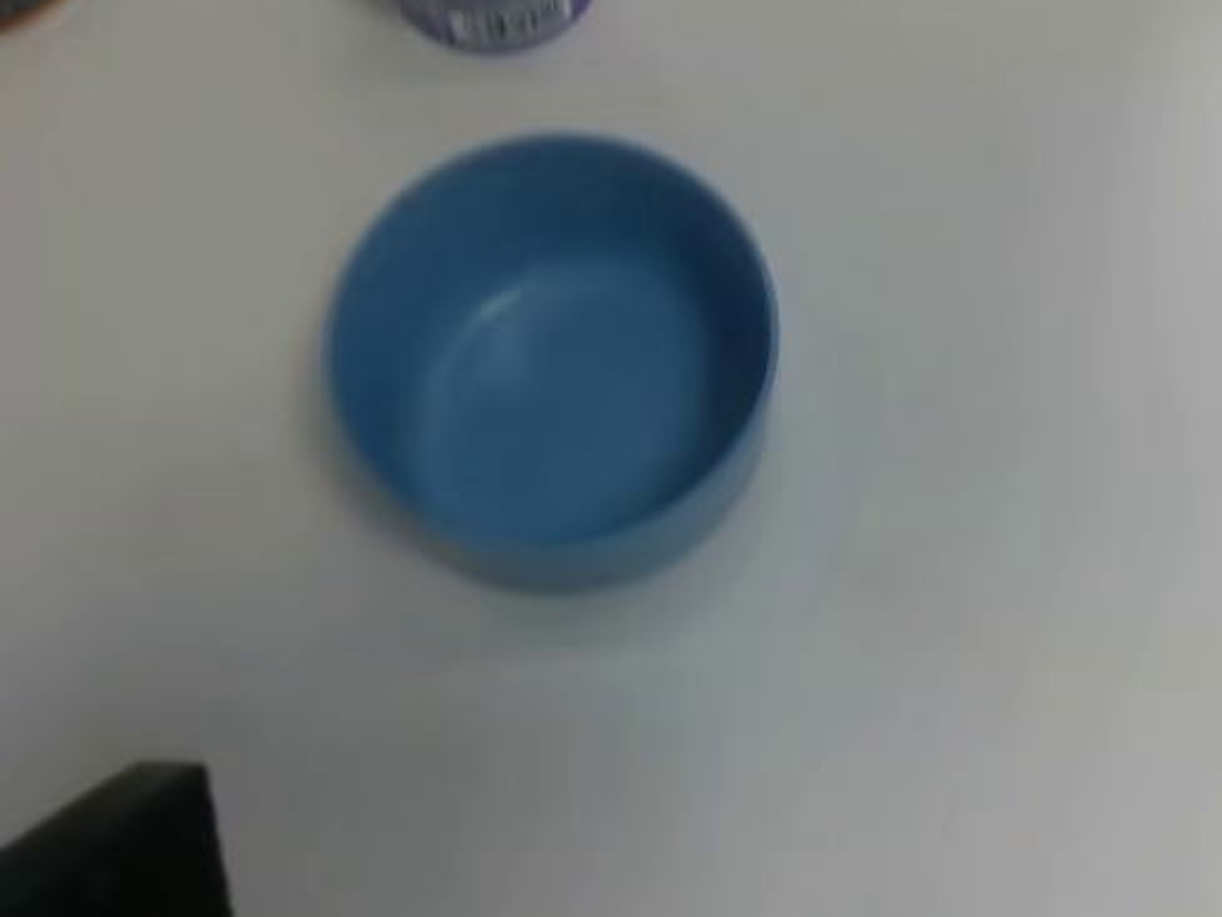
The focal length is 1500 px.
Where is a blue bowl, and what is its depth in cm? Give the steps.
Position in the image: (554, 329)
Endpoints: (403, 195), (723, 516)
Size in the image = √((723 − 403)² + (516 − 195)²) = 453 px
True size ≈ 11.9 cm
Distance = focal length × true size ÷ size in the image = 1500 × 11.9 ÷ 453 = 39.4 cm
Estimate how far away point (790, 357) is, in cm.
44.0
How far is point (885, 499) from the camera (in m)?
0.424
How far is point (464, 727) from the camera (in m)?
0.403
